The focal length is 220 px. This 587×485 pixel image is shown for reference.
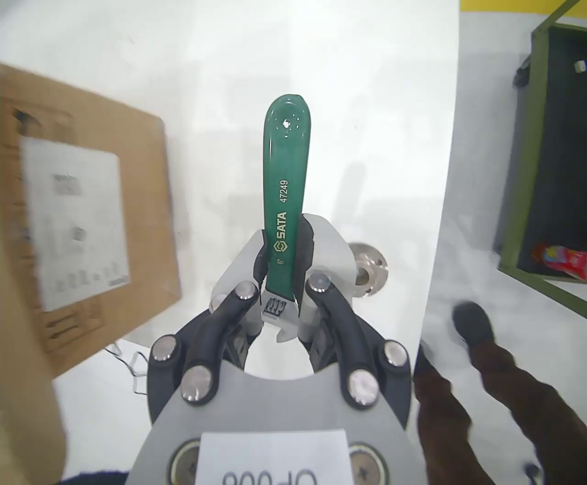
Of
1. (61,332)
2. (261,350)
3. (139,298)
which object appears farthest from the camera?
(261,350)

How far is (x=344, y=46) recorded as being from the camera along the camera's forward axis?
7.78 inches

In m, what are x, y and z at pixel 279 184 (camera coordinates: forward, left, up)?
(0.110, 0.005, 0.023)

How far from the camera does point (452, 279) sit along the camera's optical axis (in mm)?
748

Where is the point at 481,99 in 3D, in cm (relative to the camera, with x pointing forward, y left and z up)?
(65.5, -62.2, 42.0)

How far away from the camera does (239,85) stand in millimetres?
230

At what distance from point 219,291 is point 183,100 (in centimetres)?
25.7

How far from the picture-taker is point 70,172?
17.7cm

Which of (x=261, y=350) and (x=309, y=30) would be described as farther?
(x=261, y=350)

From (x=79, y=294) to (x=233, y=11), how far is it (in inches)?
12.29

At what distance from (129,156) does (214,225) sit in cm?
11.5

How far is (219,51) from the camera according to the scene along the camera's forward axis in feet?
0.755

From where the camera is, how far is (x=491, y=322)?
2.381 feet

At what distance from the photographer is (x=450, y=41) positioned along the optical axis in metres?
0.174

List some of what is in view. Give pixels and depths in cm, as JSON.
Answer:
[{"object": "small metal flange", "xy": [367, 270], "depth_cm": 20.4}, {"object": "green-handled wrench", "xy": [284, 156], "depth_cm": 10.5}, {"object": "white table", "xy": [367, 92], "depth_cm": 19.9}]

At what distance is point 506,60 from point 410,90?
2.751ft

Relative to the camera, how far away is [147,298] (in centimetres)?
24.7

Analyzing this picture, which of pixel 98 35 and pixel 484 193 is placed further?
pixel 484 193
